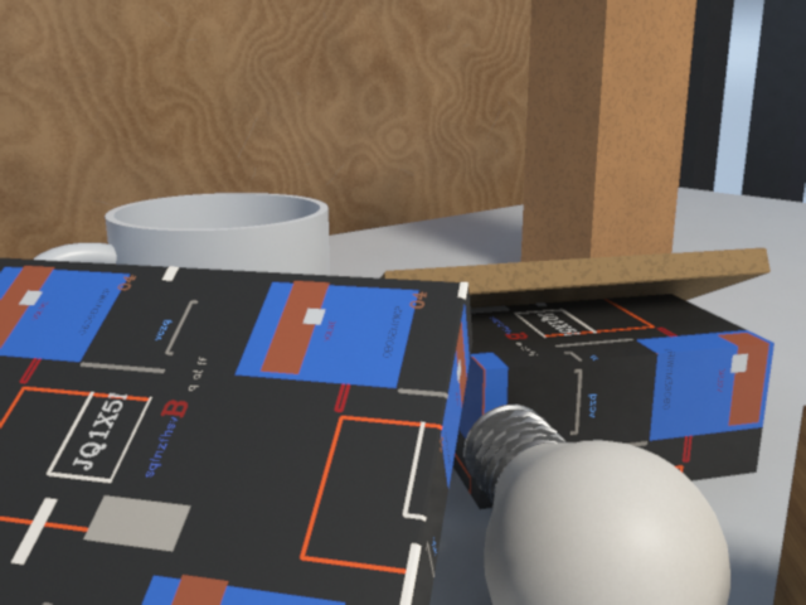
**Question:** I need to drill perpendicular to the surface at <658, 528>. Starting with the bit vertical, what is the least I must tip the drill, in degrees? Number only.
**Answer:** 44

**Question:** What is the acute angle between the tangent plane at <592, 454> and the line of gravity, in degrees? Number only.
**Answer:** 82

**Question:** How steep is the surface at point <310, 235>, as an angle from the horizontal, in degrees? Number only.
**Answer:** 90

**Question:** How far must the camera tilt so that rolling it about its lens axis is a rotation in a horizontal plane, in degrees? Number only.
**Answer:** 74

